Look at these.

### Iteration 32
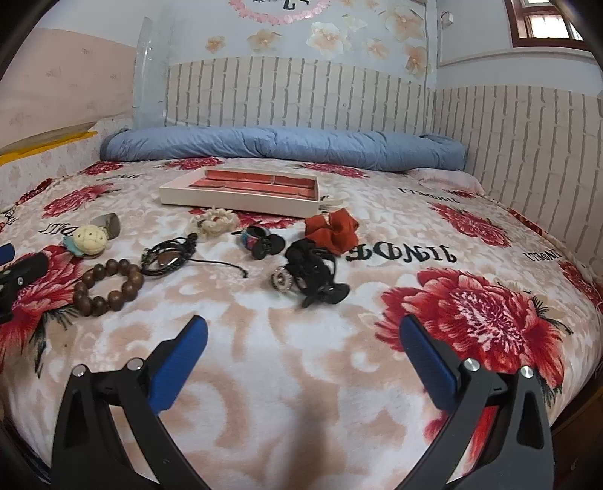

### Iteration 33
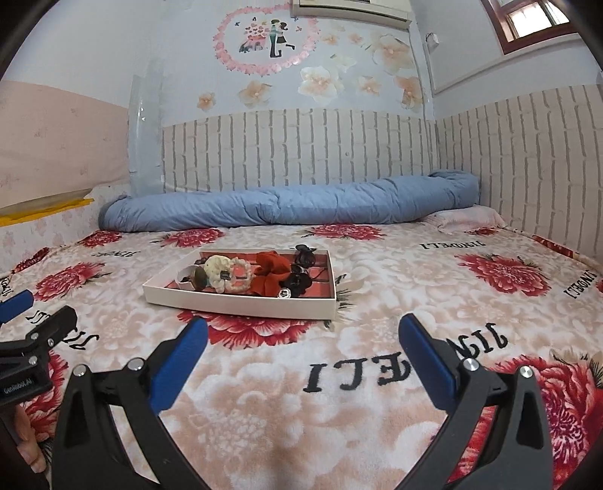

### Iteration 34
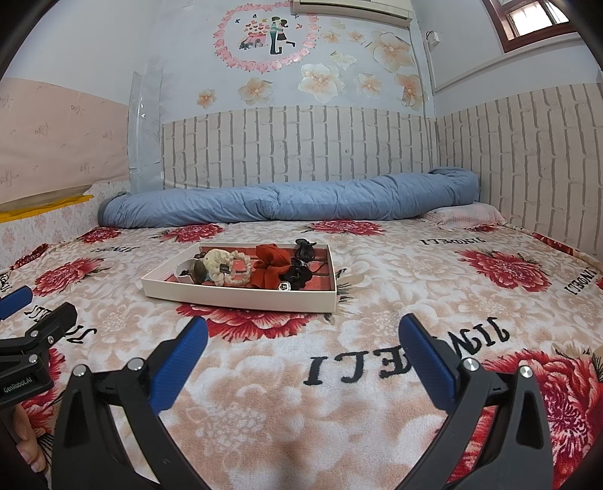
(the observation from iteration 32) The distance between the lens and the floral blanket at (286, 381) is 14 cm.
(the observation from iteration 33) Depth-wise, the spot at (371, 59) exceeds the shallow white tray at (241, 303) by 79 cm.
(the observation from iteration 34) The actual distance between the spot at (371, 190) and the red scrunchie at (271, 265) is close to 76 cm.
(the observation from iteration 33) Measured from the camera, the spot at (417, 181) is 96 cm away.
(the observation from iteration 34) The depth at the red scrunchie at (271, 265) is 36 cm.
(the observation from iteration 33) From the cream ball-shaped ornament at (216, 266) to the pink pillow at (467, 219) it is 98 cm.
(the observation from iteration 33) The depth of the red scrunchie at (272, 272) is 36 cm.
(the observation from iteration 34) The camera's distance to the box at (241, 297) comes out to 32 cm.
